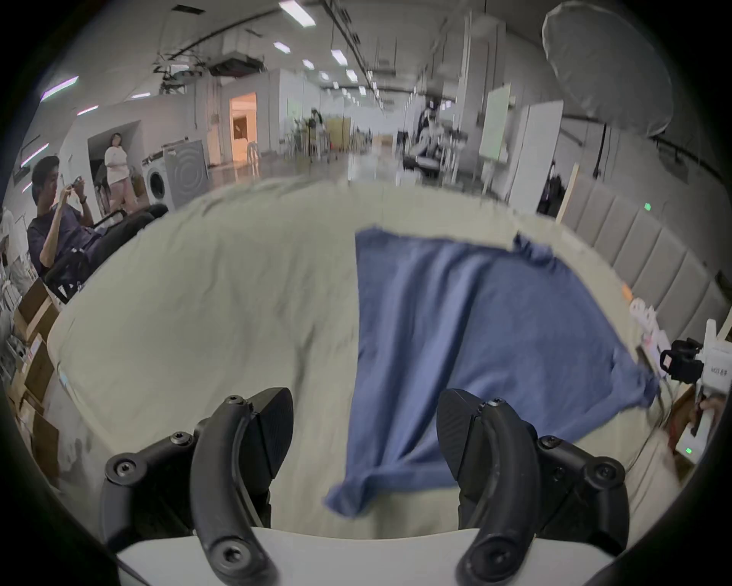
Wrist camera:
whats closer to the camera the surface at (285, 262) or the surface at (298, 441)
The surface at (298, 441)
Depth to the surface at (278, 110), please.
4.48 m
Which is more close to camera, the surface at (414, 150) or the surface at (245, 198)?
The surface at (245, 198)
